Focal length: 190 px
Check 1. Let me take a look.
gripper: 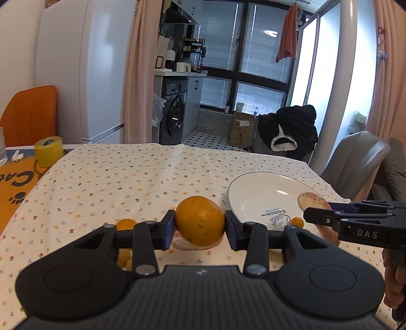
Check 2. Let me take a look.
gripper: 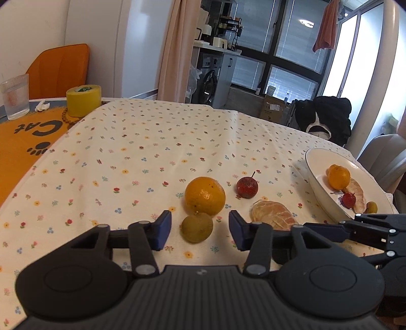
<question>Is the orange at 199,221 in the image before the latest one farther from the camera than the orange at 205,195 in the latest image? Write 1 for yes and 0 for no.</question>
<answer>0</answer>
